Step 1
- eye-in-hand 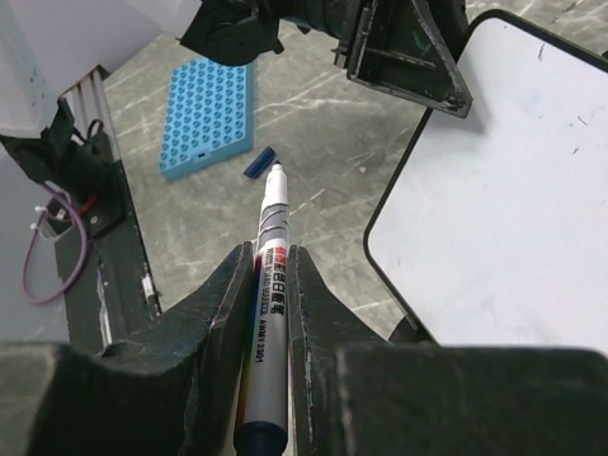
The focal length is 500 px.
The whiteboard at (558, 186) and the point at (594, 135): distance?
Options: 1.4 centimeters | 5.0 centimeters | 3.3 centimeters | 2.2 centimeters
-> 3.3 centimeters
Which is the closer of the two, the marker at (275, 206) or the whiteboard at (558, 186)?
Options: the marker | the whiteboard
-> the marker
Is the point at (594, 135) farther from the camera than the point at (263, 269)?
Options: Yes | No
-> Yes
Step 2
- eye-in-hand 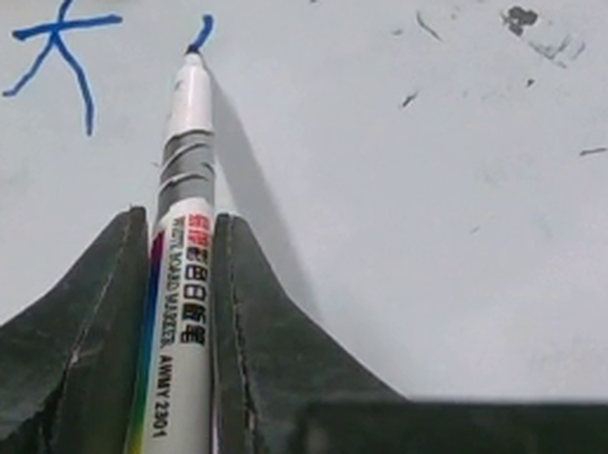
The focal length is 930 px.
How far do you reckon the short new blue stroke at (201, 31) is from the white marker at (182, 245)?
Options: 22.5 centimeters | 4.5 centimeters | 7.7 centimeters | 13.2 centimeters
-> 7.7 centimeters
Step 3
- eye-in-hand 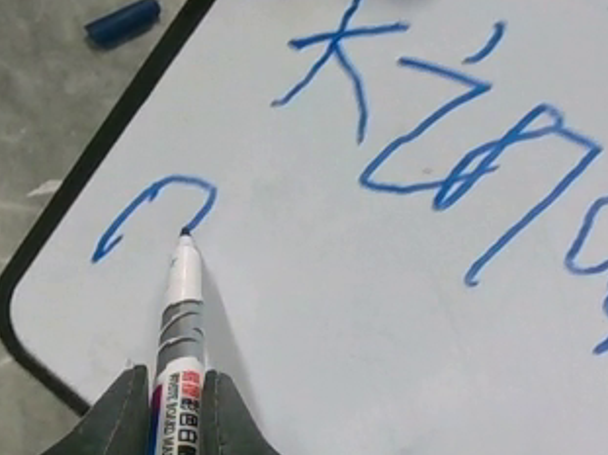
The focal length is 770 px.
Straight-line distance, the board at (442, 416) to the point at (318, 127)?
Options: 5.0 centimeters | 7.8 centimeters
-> 7.8 centimeters
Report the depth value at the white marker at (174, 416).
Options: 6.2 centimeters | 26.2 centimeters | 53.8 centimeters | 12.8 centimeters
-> 12.8 centimeters
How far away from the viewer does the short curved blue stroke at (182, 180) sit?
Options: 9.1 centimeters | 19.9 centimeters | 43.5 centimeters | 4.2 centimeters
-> 19.9 centimeters
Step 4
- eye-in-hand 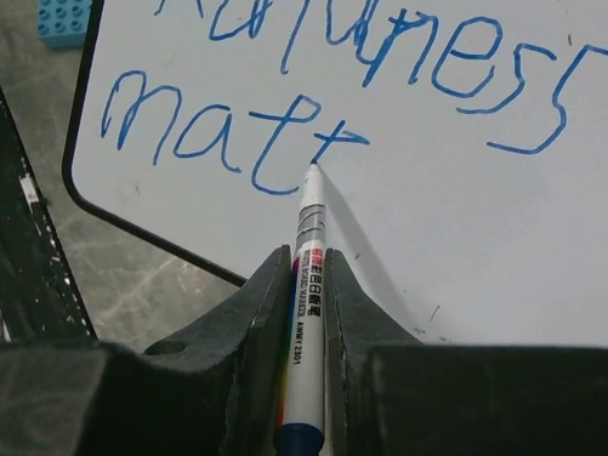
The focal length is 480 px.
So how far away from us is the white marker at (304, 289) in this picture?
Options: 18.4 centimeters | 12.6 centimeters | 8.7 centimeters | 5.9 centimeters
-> 12.6 centimeters
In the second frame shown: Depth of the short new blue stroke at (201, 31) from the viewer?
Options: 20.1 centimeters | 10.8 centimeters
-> 20.1 centimeters
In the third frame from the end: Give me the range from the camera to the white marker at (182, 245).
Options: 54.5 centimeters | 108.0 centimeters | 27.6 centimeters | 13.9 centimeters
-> 13.9 centimeters
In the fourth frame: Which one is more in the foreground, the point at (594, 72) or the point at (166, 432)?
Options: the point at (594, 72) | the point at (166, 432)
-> the point at (166, 432)
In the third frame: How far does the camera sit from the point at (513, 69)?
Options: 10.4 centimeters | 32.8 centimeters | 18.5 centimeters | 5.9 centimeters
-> 18.5 centimeters
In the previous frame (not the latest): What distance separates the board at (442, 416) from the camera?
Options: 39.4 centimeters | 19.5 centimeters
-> 19.5 centimeters
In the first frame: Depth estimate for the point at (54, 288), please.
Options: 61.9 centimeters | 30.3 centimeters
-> 61.9 centimeters
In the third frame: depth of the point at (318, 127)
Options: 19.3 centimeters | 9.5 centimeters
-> 19.3 centimeters
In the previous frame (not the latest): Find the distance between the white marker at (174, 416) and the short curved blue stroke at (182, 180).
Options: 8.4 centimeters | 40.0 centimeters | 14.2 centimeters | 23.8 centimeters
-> 8.4 centimeters
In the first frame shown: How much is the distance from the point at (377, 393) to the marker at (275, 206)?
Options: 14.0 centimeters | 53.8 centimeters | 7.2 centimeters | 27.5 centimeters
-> 14.0 centimeters
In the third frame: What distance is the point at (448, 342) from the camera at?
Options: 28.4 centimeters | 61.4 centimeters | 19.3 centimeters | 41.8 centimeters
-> 19.3 centimeters
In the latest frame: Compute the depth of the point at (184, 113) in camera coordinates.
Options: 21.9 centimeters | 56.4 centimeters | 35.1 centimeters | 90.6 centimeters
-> 21.9 centimeters
